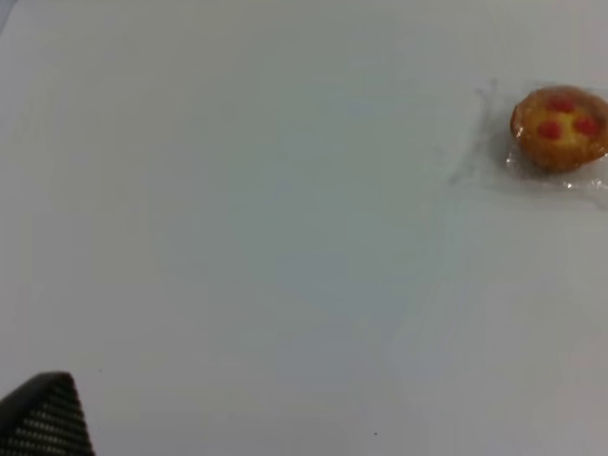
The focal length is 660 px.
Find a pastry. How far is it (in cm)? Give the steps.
Pixel: (565, 128)
Edges: (519, 149), (607, 103)
Size in the image = √((607 − 519)² + (149 − 103)²) = 99 px
Physical size ≈ 7.5 cm
Depth = focal length × physical size ÷ size in the image = 660 × 7.5 ÷ 99 = 50.0 cm
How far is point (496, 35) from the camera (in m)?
0.60
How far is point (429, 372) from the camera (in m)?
0.39
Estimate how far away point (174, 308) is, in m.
0.43
